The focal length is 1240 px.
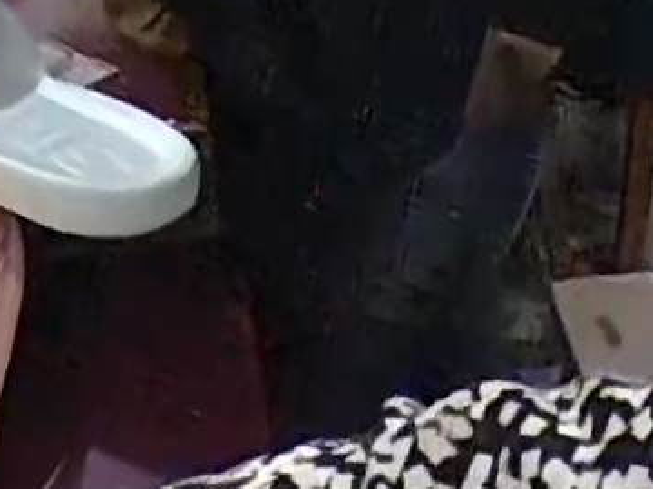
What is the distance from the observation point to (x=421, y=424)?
1.067ft

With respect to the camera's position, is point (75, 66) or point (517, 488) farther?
point (75, 66)

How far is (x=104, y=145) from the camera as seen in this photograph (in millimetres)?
530

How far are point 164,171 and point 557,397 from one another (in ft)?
0.747

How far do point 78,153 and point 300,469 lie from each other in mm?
231

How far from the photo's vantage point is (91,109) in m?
0.554

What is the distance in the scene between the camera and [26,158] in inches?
20.04

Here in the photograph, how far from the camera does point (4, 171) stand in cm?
49.4

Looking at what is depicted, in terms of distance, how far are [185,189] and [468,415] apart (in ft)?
0.708

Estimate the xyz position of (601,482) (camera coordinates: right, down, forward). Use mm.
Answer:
(62, 54, 285)

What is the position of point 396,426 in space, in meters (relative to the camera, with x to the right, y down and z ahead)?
(0.018, 0.048, 0.327)

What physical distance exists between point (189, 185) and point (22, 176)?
0.069m

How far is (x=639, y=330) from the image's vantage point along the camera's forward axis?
113.8 centimetres

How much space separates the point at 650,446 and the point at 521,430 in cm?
3.7

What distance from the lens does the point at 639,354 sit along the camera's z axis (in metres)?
1.157

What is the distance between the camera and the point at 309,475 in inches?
13.15

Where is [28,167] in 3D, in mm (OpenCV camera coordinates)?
(-121, -31, 497)

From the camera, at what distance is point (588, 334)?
3.759 ft
